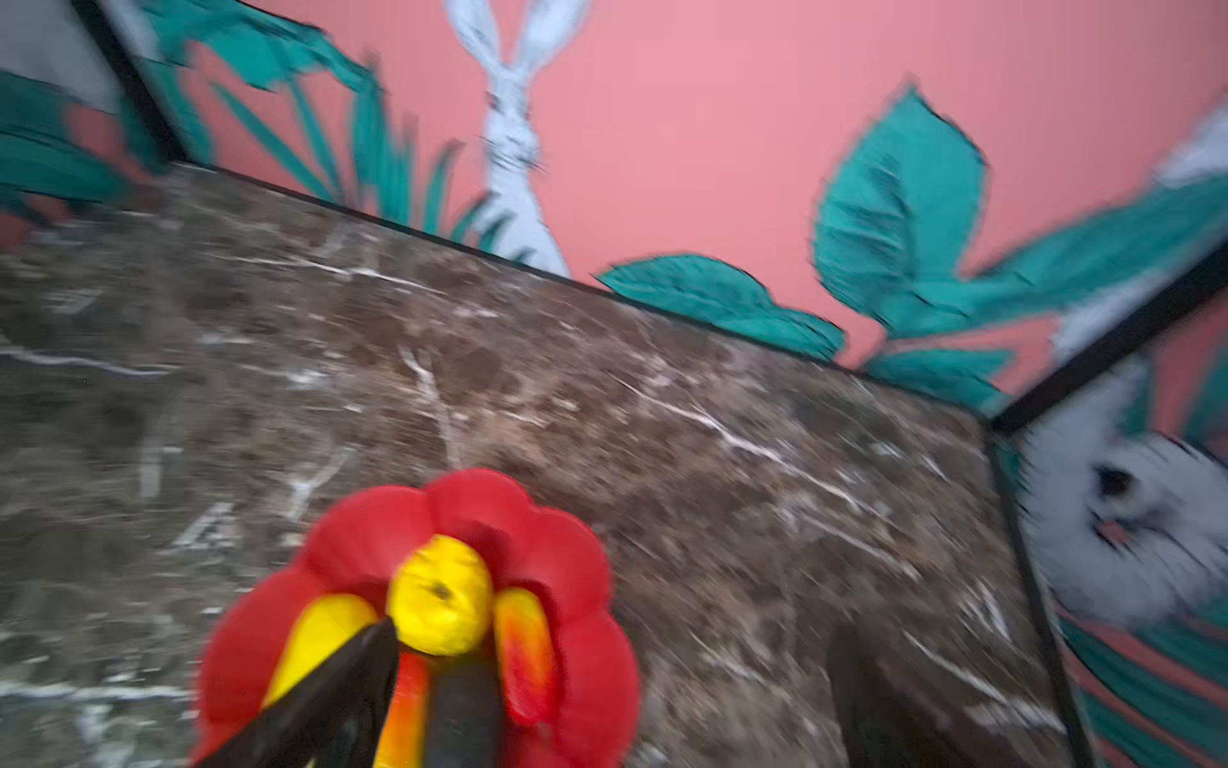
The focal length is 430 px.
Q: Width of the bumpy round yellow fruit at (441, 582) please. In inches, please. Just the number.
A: 2.5
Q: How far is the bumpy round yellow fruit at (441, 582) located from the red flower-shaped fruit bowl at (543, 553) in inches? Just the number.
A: 3.1
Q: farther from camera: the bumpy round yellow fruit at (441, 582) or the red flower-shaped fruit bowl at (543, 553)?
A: red flower-shaped fruit bowl
